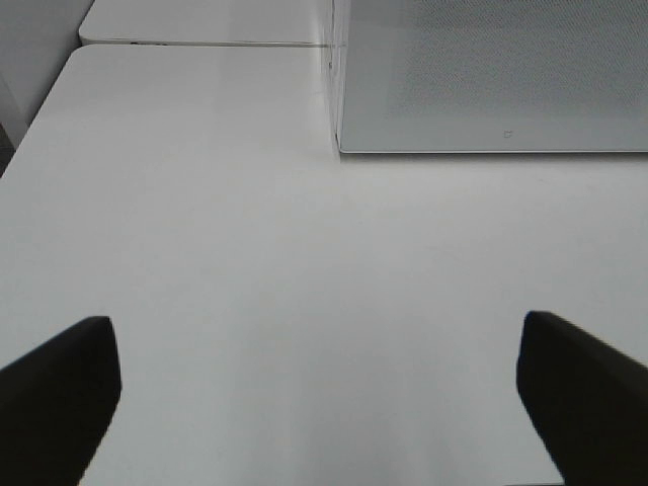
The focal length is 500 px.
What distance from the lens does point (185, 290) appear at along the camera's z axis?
17.08 inches

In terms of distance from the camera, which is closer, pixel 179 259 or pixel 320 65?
pixel 179 259

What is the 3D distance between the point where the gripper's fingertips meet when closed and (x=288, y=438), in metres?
0.265

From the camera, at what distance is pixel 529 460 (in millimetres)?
349

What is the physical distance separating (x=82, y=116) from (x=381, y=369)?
0.447 m

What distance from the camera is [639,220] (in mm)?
496

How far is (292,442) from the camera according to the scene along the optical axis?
0.353 metres

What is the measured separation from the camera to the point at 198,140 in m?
0.565

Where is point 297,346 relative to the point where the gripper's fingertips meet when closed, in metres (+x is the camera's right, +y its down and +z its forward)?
(-0.020, 0.069, 0.280)

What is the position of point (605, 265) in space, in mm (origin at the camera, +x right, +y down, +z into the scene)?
(258, 41, 459)

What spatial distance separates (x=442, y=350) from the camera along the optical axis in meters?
0.401

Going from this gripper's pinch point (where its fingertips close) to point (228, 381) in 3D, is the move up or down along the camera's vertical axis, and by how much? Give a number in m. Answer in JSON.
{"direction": "down", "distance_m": 0.090}

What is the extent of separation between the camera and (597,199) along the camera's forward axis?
51.4cm

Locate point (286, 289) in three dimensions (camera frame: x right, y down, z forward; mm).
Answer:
(-32, 60, 436)

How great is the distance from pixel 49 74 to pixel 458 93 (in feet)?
1.632

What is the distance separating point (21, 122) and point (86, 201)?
163 mm

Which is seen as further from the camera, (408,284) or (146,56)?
(146,56)

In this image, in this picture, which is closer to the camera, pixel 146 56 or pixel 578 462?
pixel 578 462

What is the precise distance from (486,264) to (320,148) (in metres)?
0.220

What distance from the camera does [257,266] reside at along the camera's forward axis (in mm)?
452

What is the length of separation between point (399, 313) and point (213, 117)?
32.6 cm

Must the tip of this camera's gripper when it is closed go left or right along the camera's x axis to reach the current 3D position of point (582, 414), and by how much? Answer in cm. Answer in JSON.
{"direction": "right", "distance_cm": 5.0}

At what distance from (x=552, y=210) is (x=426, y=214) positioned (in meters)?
0.127

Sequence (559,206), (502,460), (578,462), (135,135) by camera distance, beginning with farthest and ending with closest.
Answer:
(135,135), (559,206), (502,460), (578,462)

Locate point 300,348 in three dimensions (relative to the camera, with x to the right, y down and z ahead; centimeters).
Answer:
(-1.8, 10.2, 39.9)

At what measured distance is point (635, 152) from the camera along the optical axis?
551mm

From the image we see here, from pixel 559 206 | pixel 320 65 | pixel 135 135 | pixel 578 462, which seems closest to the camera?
pixel 578 462
